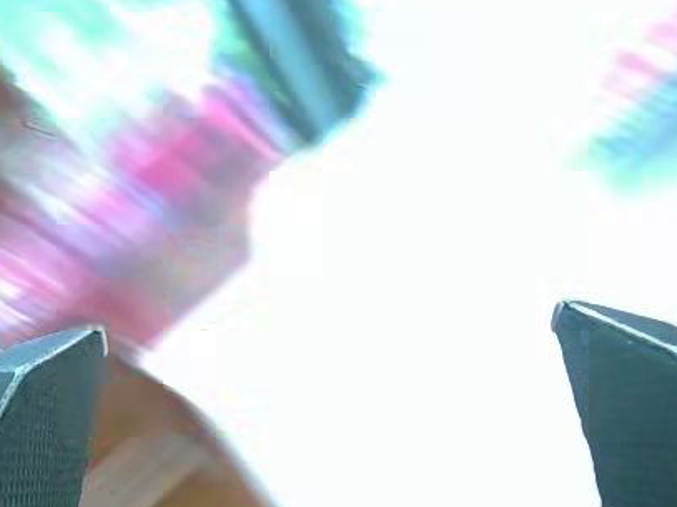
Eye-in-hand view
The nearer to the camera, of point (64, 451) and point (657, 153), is point (64, 451).
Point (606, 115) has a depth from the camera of 13.4 inches.
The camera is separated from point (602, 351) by 3.6 inches.
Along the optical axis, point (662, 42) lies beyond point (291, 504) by 2.8 inches.
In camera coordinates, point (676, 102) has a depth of 13.4 inches.
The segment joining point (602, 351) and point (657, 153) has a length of 10.4 inches.
